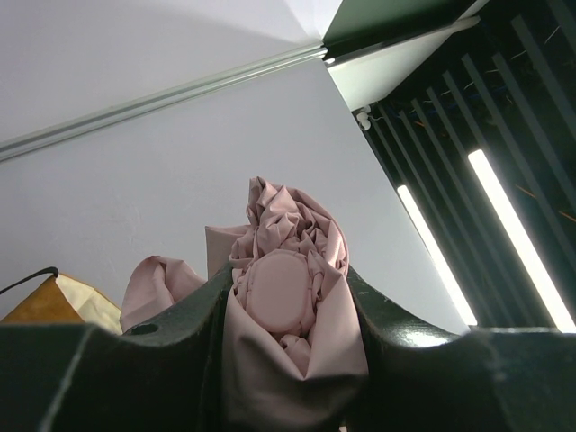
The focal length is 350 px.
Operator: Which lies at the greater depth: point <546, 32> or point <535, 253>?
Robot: Point <535, 253>.
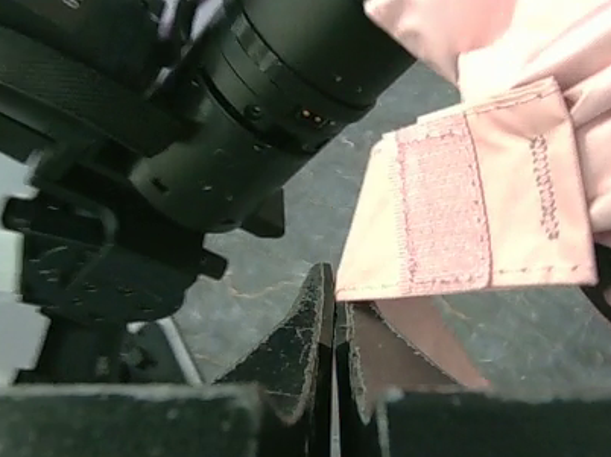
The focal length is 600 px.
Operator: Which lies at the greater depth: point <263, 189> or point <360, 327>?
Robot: Point <263, 189>.
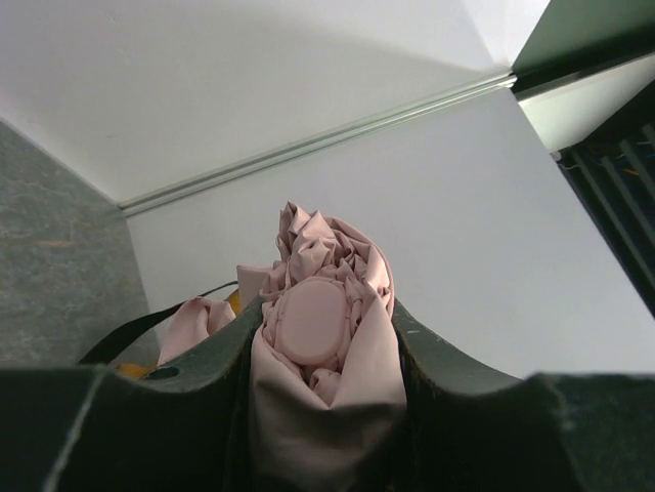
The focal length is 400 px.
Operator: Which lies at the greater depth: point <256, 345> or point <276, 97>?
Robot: Point <276, 97>.
